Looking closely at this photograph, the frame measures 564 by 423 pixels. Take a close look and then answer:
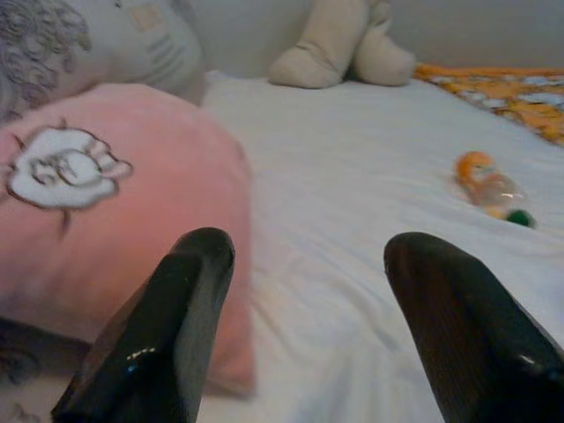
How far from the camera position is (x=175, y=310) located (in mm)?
63

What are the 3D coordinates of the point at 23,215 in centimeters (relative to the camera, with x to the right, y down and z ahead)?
(-16.2, 0.1, 22.1)

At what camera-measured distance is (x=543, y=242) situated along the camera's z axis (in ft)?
1.592

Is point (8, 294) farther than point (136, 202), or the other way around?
point (136, 202)

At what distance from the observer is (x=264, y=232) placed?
1.578 feet

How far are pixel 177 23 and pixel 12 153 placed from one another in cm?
70.6

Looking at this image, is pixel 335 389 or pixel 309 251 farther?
pixel 309 251

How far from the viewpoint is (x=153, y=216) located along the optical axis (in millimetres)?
268

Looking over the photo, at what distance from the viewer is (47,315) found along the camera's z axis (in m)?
0.227

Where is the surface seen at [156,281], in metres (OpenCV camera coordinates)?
(-0.025, 0.013, 0.070)

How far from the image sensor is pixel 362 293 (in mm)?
393

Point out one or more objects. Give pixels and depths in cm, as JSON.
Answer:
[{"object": "pink pillow", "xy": [98, 221], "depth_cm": 24.0}]

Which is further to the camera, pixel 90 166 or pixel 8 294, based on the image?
pixel 90 166

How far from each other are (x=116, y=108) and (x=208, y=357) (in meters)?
0.323

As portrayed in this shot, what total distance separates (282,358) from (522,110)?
99.1 centimetres

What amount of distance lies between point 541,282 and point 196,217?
39.4 cm

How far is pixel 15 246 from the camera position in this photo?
21.4cm

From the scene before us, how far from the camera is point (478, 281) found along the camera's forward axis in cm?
7.1
